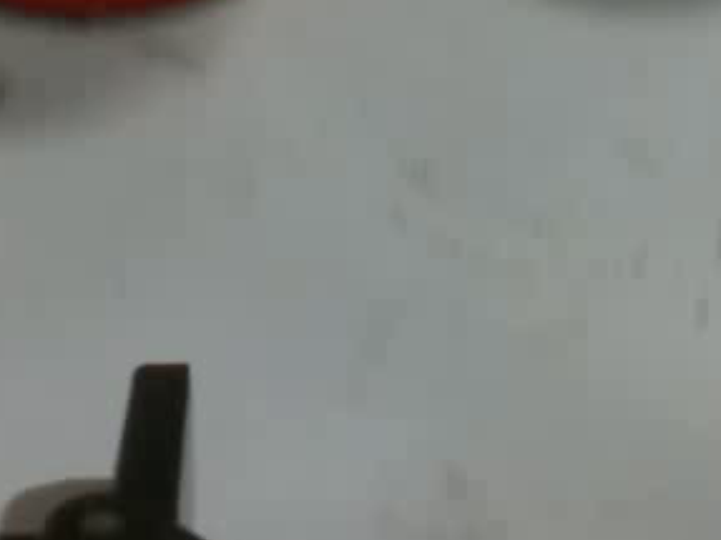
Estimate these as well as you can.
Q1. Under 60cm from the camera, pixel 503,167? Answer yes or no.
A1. yes

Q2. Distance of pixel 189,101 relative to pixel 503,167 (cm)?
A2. 7.7cm

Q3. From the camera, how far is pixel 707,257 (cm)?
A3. 37.9cm

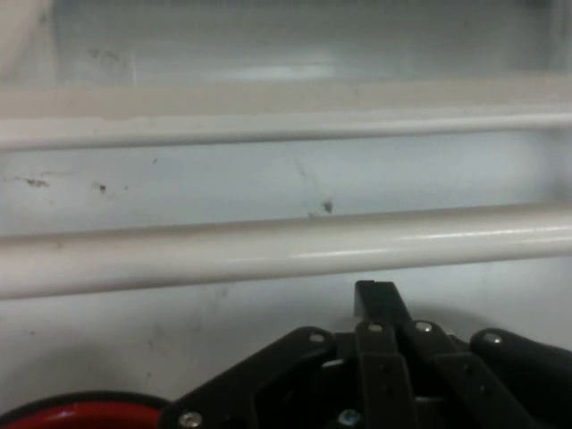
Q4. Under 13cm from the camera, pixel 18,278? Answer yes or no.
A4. no

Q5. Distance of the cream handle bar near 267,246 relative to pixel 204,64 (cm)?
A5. 19.1cm

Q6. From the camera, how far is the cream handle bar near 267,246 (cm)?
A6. 18.0cm

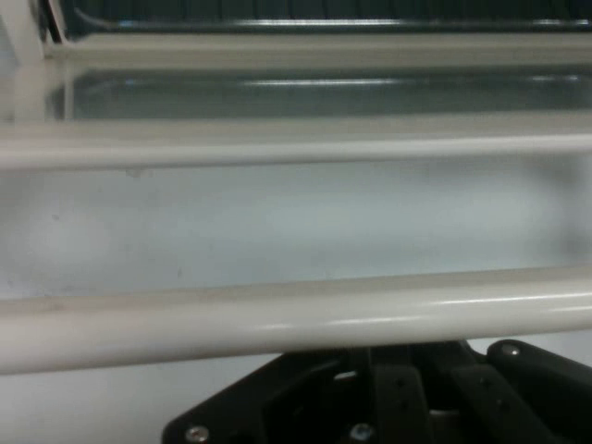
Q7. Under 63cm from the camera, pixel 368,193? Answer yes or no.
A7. yes

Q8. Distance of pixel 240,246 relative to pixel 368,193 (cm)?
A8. 8.5cm

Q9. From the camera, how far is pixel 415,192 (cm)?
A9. 34.8cm

